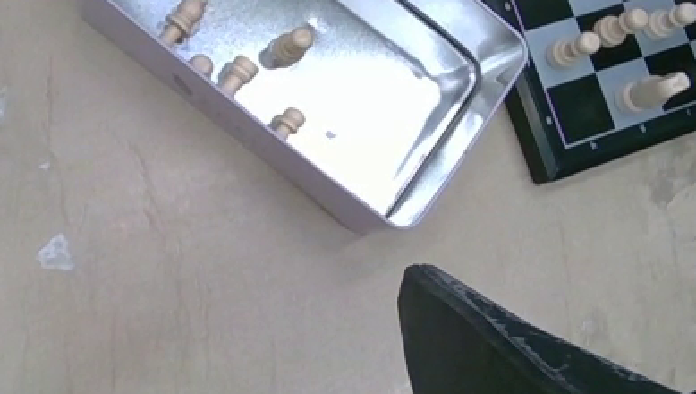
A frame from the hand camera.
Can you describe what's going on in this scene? An open metal tin with several pale chess pieces inside sits on a light, marked surface. Part of a chessboard with more pale pieces on it shows in the upper right corner. A dark, worn-looking gripper part reaches in from the bottom.
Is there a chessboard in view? Yes, part of a chessboard is visible in the upper right.
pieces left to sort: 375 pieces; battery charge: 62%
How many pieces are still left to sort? 375 pieces
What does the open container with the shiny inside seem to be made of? It seems to be made of metal.
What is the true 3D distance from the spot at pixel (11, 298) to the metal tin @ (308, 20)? 20.1 centimeters
